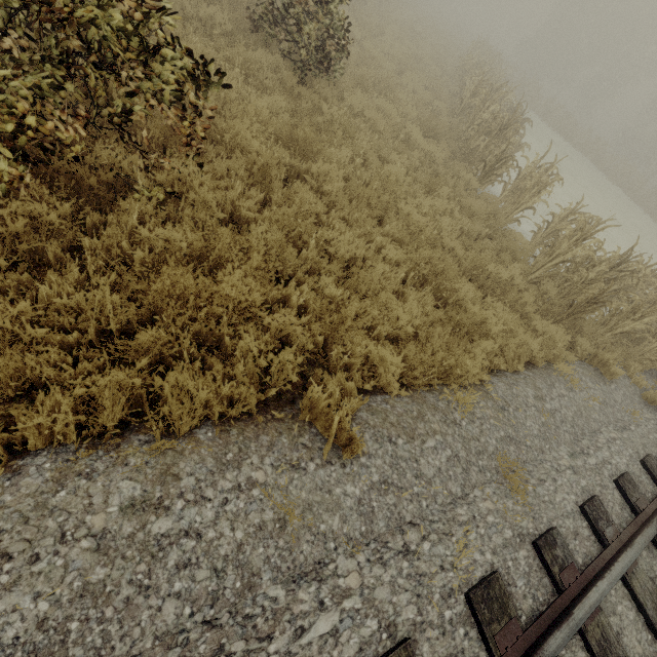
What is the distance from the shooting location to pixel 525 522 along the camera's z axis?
10.5ft

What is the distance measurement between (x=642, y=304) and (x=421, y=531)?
23.3 ft

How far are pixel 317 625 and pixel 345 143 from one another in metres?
7.08

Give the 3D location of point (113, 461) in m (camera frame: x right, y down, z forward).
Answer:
(-1.45, 0.90, 2.21)

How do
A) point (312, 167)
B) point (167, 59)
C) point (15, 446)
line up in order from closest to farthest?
1. point (15, 446)
2. point (167, 59)
3. point (312, 167)

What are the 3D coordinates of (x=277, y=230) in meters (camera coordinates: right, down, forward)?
(-0.68, -1.31, 4.39)

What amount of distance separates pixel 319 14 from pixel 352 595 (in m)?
9.05

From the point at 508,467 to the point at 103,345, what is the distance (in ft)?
14.4

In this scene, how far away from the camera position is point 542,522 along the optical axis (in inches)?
130

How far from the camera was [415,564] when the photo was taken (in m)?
2.53

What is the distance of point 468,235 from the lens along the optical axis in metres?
7.75

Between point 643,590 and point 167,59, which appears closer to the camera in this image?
point 167,59

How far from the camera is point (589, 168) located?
30375 millimetres

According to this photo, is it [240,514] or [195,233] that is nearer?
[240,514]

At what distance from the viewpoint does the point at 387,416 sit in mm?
3387

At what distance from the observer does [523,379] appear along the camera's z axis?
5.02m

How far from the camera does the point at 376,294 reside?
16.3 ft

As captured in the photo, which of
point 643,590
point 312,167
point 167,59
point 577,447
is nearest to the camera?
point 167,59

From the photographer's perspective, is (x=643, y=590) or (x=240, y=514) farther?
(x=643, y=590)

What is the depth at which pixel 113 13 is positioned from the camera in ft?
7.59

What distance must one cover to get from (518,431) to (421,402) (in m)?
1.46
